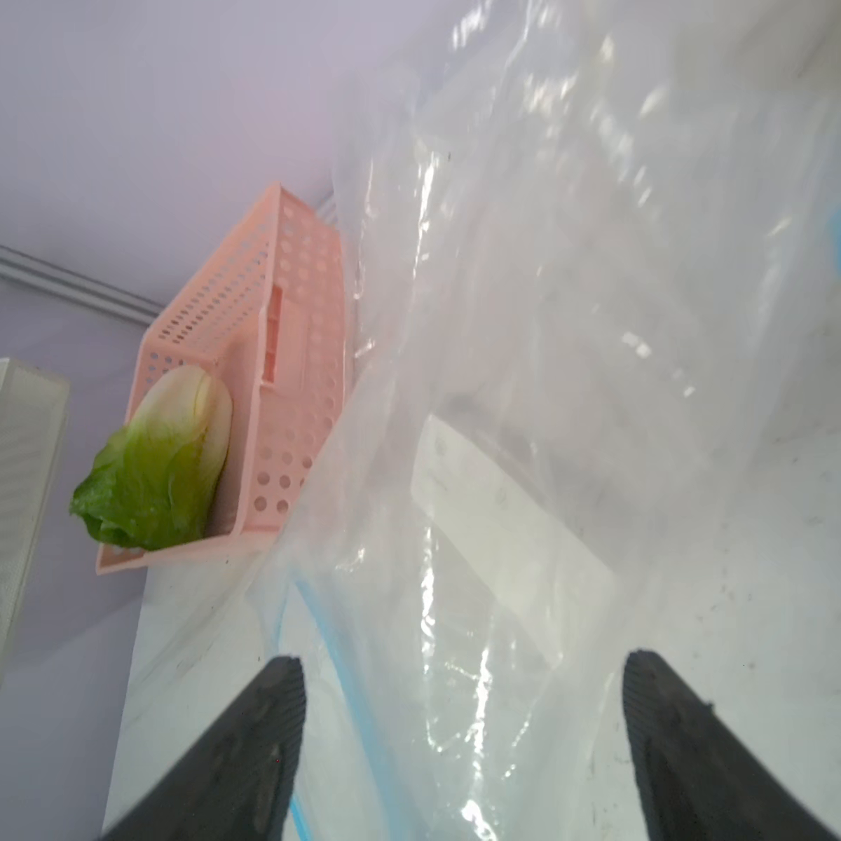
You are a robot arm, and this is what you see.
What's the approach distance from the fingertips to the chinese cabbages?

The chinese cabbages is 0.309m ahead.

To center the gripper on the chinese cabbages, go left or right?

The answer is left.

